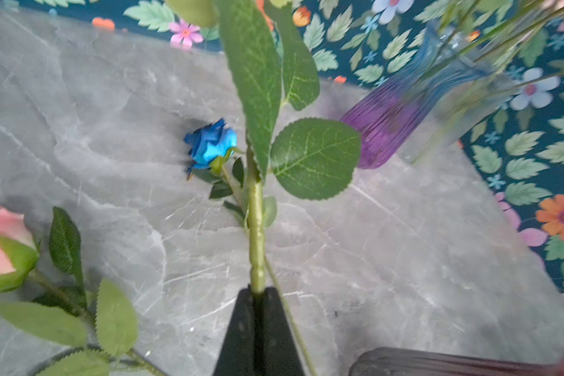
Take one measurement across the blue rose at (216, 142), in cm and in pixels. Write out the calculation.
Actual span ≈ 6.0 cm
Edges: (189, 154), (236, 134)
Apparent span = √((236 - 189)² + (154 - 134)²) = 51 px
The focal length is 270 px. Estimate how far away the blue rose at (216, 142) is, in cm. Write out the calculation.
Depth = focal length · actual span / apparent span = 270 · 6.0 / 51 = 31.8 cm
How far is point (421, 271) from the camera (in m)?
0.41
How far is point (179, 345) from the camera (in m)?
0.25
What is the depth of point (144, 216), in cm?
29.7
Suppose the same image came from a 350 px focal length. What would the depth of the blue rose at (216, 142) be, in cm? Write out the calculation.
Depth = focal length · actual span / apparent span = 350 · 6.0 / 51 = 41.2 cm
